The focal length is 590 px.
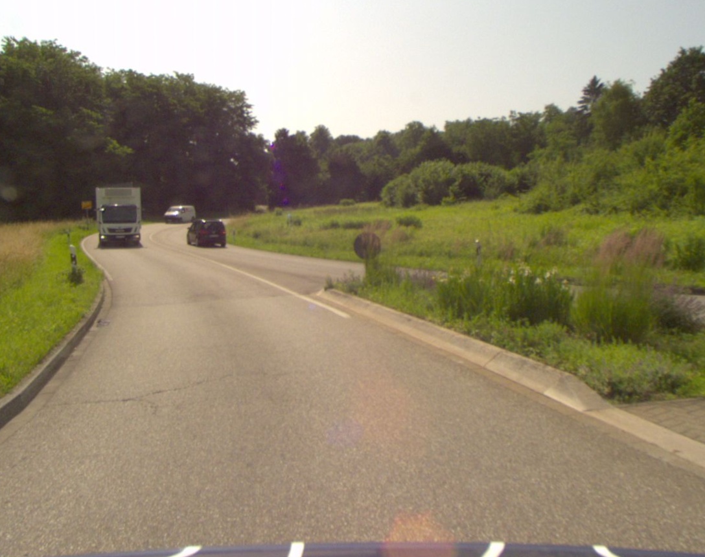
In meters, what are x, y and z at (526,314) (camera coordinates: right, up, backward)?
(2.18, -0.44, -7.88)

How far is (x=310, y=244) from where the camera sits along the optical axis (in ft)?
104

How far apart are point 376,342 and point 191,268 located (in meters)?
14.5

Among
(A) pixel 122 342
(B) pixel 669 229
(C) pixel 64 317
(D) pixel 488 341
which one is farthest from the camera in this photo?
(B) pixel 669 229

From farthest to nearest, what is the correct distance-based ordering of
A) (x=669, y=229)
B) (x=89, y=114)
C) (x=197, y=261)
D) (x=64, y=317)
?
(x=89, y=114), (x=197, y=261), (x=669, y=229), (x=64, y=317)

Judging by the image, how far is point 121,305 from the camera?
12.6 metres

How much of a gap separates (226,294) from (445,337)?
24.8 ft

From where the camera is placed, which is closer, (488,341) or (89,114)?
(488,341)

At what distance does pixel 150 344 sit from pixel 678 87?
9059 centimetres

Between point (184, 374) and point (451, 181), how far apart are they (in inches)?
1910

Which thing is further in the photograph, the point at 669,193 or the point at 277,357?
the point at 669,193

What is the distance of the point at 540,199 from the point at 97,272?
25831 millimetres

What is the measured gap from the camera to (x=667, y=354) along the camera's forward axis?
650cm

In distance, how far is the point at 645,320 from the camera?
23.1ft

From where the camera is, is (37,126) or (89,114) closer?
(37,126)

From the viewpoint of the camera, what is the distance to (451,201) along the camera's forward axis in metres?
47.9

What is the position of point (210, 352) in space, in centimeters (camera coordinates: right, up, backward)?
(-197, -100, -789)

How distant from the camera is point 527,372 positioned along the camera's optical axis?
19.9ft

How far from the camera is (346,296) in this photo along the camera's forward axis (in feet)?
38.9

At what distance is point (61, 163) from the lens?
206 feet

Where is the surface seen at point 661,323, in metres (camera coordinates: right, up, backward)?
(3.70, -0.53, -7.62)

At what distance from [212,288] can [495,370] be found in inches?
413

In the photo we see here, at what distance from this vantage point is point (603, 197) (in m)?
34.5
